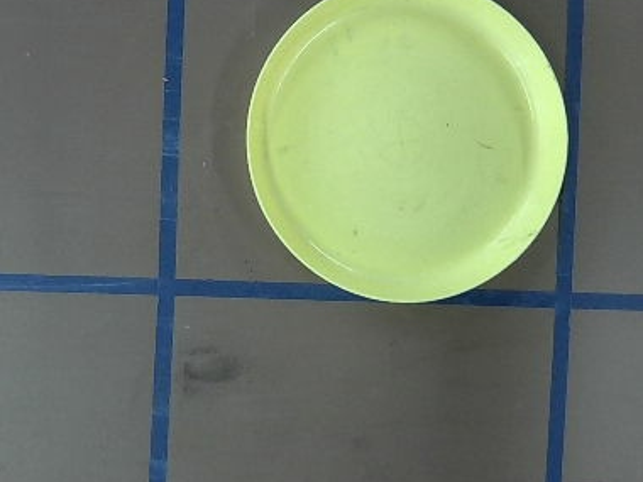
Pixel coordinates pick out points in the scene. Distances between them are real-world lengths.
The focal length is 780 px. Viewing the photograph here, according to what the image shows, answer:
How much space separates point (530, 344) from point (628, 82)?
0.550ft

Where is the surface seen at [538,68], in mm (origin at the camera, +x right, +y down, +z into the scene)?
(125, -99, 458)

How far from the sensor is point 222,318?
17.92 inches

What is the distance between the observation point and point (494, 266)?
45.9cm

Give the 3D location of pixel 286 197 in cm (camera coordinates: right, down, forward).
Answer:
(-2.0, -2.5, 45.1)

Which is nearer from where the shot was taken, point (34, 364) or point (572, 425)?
point (34, 364)

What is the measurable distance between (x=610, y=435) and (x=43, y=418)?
33.8 centimetres

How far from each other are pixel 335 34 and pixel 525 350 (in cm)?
21.9

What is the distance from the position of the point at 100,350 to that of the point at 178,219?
0.291ft

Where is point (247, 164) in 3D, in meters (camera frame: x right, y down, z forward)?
(-0.043, -0.044, 0.452)

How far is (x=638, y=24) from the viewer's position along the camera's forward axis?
479mm

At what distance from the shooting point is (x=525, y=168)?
468 millimetres

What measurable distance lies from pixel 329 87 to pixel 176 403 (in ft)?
0.67

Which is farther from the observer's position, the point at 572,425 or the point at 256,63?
the point at 572,425

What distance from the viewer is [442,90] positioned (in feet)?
1.51

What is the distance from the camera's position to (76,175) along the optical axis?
1.439 ft

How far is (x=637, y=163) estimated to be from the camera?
48.4cm

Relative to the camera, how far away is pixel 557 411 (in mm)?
487

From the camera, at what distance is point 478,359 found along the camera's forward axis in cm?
47.7

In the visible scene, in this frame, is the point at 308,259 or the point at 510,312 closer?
the point at 308,259

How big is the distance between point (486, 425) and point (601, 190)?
6.18 inches
